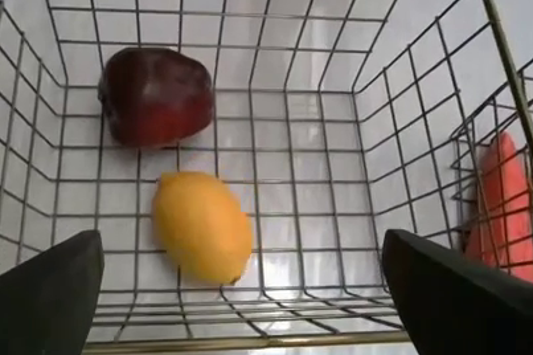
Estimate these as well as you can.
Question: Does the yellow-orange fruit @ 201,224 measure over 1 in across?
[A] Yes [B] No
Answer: A

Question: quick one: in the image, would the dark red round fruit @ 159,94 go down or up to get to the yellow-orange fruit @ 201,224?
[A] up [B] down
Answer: B

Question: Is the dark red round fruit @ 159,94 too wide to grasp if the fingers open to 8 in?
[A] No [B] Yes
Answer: A

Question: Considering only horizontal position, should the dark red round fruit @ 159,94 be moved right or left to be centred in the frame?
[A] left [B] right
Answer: B

